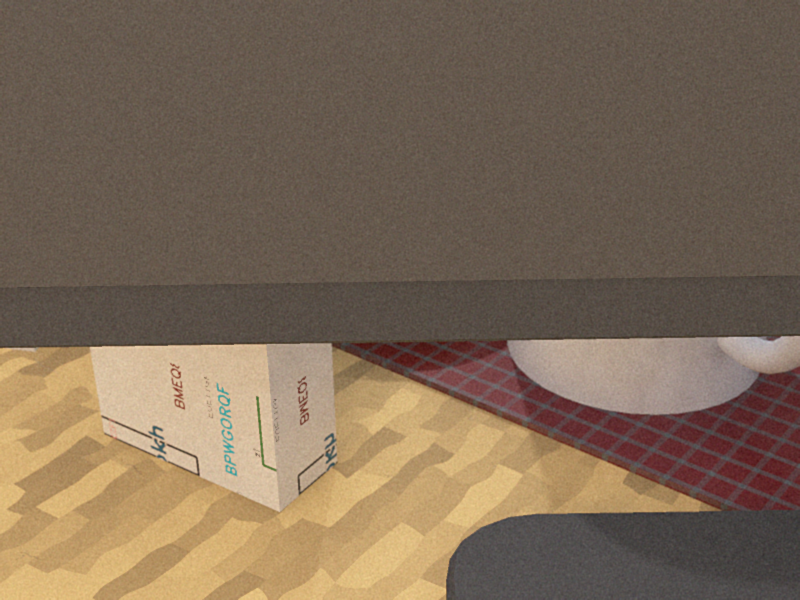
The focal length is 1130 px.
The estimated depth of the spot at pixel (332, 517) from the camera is 12.9 inches.
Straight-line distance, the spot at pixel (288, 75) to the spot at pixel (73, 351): 10.8 inches.
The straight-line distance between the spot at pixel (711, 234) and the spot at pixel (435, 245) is 1.7 inches.
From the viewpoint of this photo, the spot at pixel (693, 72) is 6.4 inches away.
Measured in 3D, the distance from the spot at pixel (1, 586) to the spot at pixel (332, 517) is 3.6 inches.
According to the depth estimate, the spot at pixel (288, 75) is 6.4 inches from the camera.
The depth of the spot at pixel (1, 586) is 11.9 inches.
